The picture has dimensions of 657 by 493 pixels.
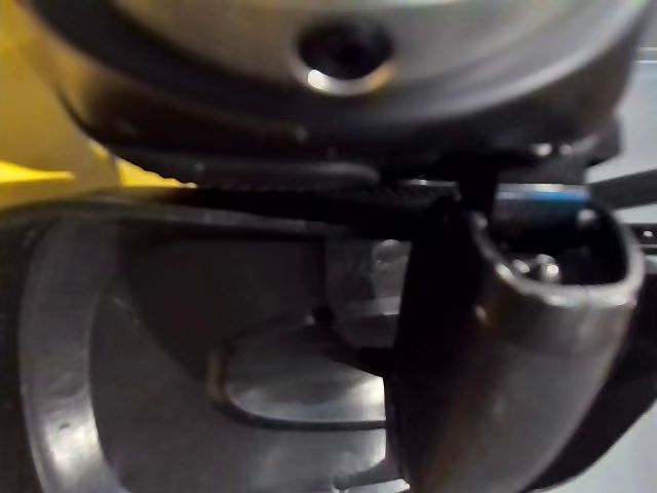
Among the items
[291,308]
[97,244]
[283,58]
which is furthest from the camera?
[291,308]

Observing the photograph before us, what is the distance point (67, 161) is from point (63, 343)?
2.04 inches

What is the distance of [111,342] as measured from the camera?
105mm

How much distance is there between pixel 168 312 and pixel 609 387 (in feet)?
0.502

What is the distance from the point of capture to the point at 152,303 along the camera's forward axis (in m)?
0.105

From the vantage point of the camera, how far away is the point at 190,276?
9.2 centimetres

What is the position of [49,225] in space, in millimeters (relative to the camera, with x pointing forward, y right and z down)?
(64, -61, -8)

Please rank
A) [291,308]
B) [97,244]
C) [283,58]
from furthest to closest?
[291,308] → [97,244] → [283,58]

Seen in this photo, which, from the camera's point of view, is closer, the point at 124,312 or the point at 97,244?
the point at 97,244

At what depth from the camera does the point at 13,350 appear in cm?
7.5

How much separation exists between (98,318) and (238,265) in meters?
0.051

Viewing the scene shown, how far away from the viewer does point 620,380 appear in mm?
104

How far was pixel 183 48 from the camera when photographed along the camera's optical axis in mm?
40

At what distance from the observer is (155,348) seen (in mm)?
117

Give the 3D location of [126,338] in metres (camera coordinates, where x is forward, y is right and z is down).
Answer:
(0.109, -0.076, 0.027)

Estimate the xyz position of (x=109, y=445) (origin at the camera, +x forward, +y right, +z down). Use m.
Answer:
(0.106, -0.081, 0.063)

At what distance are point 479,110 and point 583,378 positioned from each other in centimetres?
3.8

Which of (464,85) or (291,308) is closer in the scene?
(464,85)

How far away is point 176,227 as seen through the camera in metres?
0.075

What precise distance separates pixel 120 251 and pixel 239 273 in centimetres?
3.0

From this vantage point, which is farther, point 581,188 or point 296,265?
point 296,265

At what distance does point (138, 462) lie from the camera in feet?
0.372

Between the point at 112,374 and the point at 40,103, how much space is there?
0.084 m
